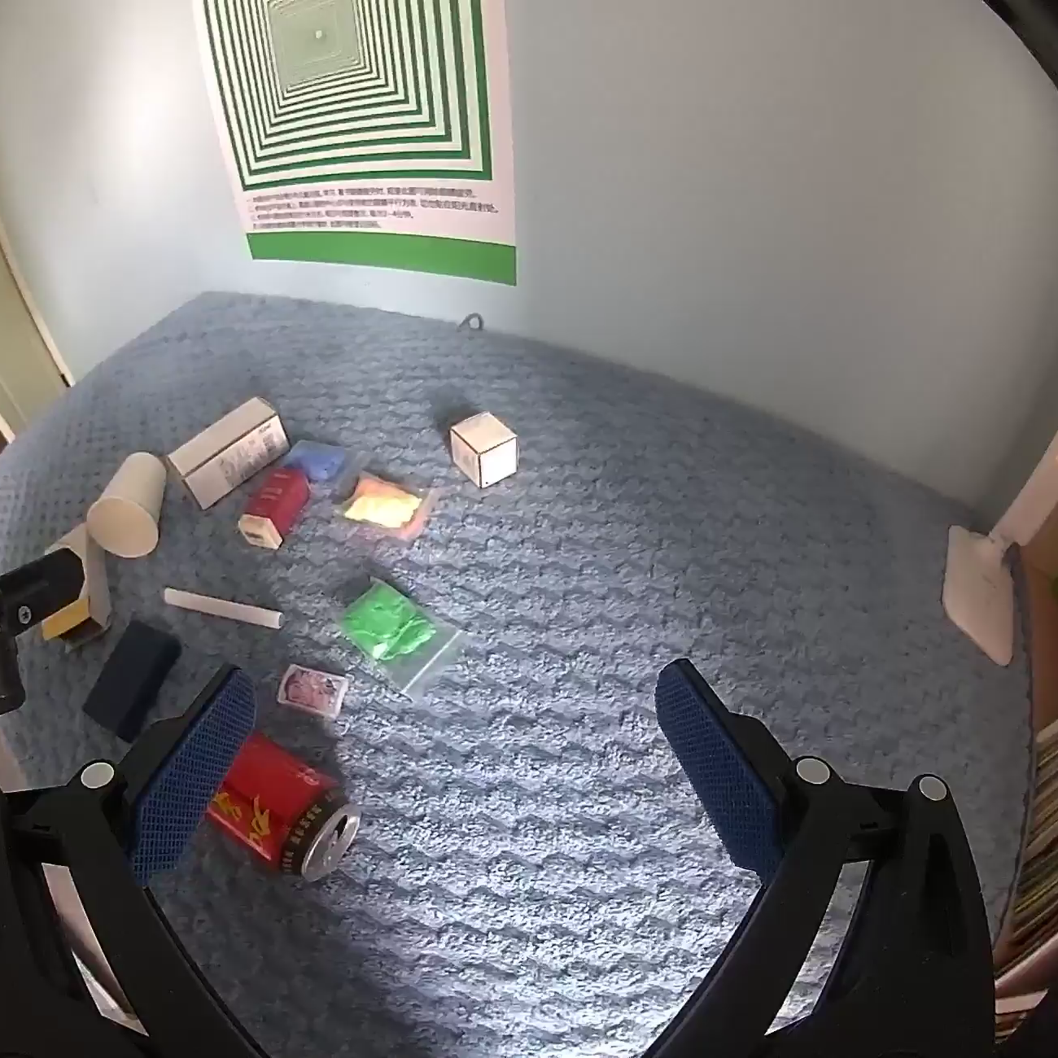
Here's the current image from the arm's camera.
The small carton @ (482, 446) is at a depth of 37.0 centimetres.
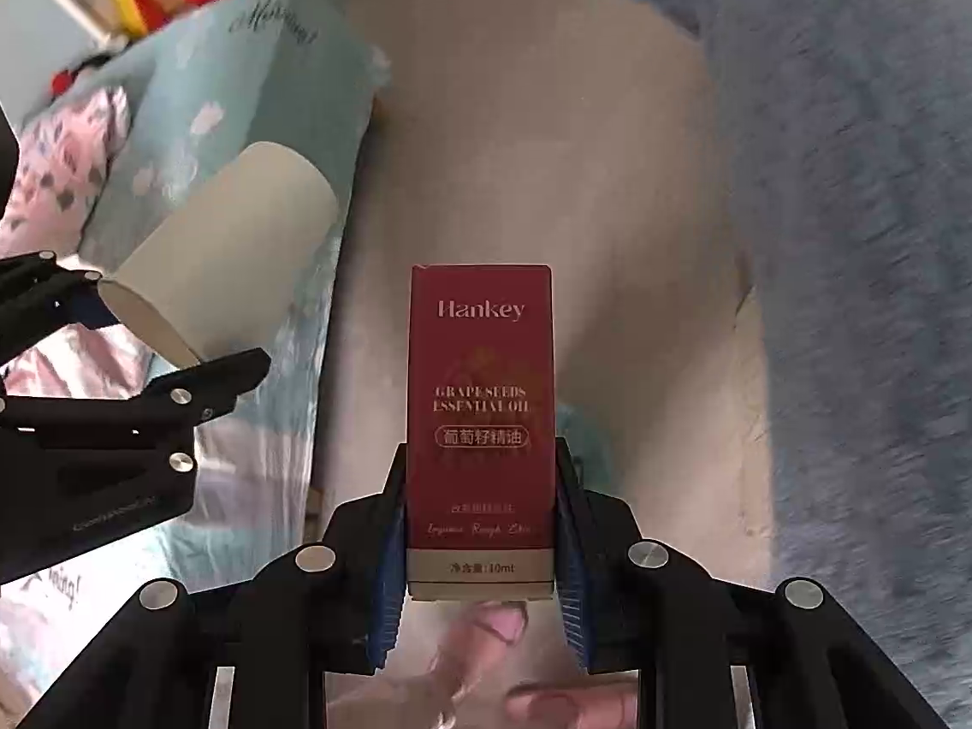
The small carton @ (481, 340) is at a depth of 10.1 centimetres.
